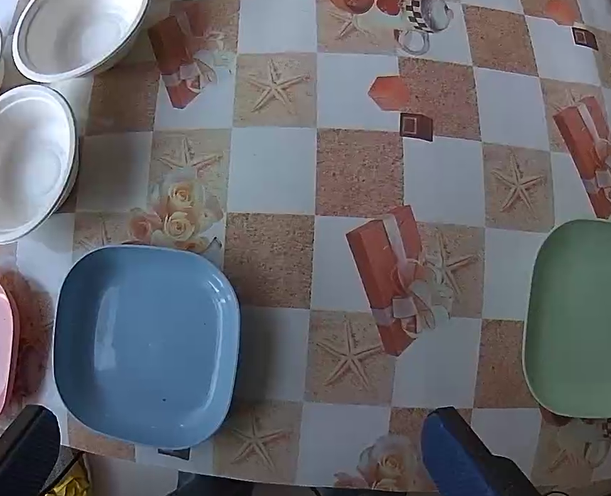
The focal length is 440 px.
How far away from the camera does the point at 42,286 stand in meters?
0.27

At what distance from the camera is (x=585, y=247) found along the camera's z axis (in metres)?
0.26

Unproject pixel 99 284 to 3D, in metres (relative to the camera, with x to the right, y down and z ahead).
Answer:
(-0.134, 0.023, 0.263)

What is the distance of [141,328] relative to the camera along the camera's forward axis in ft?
0.86

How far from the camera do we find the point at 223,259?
0.27 meters

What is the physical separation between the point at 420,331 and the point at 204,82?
21.3cm

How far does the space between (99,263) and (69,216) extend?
46 millimetres

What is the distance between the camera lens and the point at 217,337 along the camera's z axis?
0.26 m

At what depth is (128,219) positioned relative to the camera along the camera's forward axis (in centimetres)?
27.0

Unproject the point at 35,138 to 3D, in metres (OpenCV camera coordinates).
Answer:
(-0.197, -0.086, 0.276)

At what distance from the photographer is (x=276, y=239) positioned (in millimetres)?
266

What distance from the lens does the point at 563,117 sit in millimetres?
268

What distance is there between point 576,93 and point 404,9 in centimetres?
14.1

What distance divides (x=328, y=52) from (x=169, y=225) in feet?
0.52

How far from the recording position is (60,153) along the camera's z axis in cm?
27.5

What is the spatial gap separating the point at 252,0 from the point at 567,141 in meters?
0.24

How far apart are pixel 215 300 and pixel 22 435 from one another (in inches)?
7.02

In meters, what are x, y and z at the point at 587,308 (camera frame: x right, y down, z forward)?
(0.195, 0.036, 0.254)
